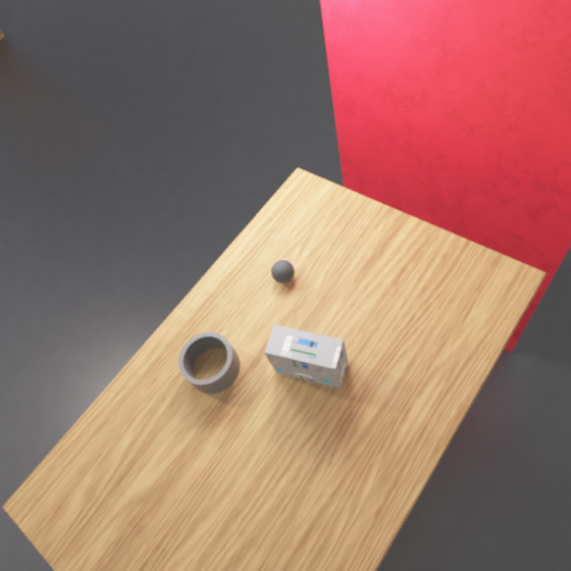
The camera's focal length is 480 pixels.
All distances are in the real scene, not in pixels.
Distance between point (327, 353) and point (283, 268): 20.7 centimeters
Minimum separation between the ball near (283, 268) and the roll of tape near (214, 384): 14.1 centimeters
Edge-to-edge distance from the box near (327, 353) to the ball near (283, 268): 11.7 centimeters
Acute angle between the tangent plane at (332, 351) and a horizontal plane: 0 deg
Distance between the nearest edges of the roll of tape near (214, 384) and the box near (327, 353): 6.4 centimeters
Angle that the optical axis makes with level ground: 58 deg
